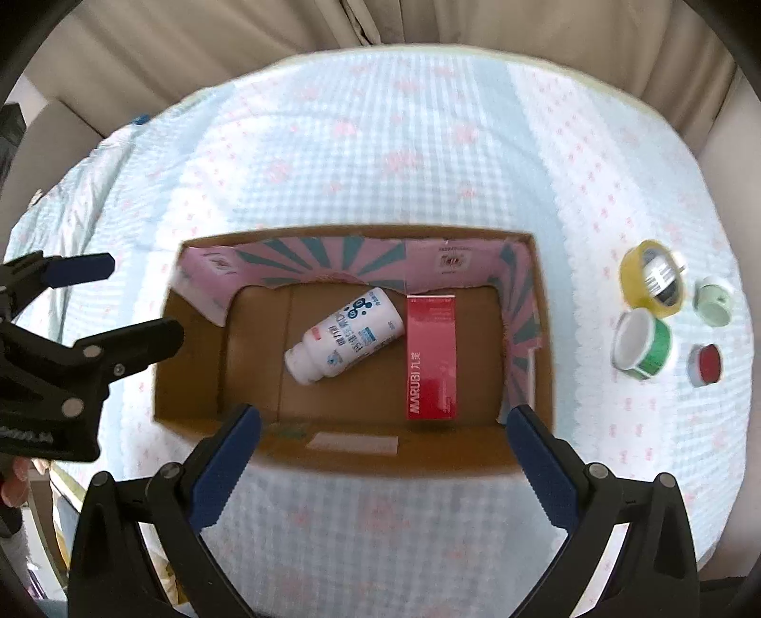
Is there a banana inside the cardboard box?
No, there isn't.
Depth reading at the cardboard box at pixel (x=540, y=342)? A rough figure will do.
Around 0.16m
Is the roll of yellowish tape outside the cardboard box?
Yes, it's outside.
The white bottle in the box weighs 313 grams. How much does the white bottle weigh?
313 grams
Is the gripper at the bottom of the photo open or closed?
The gripper is open, with its jaws spread wide apart.
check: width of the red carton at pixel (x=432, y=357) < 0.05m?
Yes
